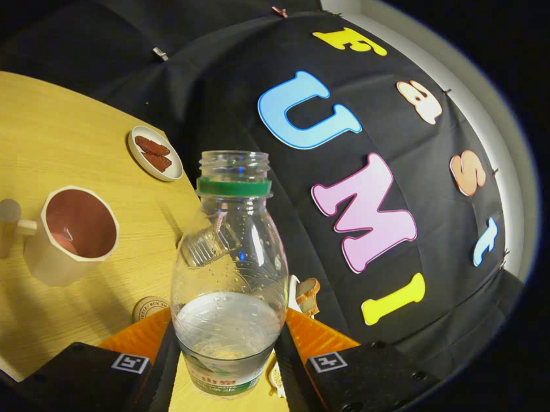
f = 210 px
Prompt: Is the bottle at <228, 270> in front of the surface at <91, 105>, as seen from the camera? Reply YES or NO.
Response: YES

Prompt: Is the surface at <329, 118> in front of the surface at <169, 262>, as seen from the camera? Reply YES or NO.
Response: NO

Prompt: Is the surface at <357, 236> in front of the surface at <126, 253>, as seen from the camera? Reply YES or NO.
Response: NO

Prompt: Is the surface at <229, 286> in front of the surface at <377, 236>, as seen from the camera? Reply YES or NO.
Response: YES

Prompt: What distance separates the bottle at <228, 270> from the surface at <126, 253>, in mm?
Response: 290

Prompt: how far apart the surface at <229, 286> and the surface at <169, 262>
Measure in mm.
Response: 337

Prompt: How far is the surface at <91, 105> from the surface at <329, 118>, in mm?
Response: 740

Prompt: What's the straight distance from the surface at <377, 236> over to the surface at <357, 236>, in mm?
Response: 73

